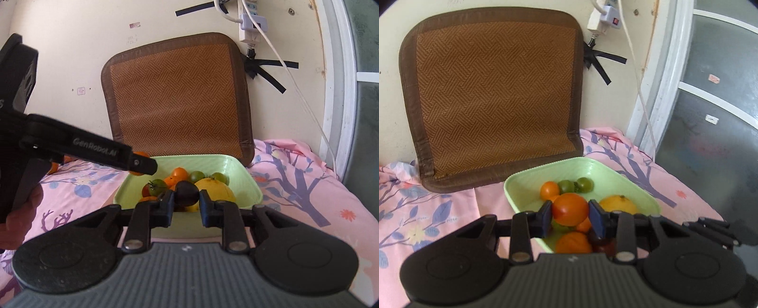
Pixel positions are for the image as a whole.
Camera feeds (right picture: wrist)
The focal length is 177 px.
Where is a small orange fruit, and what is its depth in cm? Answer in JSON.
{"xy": [549, 190], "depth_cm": 24.9}
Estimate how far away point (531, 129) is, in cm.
38.6
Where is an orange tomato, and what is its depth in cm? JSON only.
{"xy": [570, 209], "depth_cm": 13.6}
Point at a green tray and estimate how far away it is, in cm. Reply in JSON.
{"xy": [635, 187], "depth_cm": 26.0}
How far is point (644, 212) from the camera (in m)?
0.24
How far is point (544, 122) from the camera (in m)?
0.39
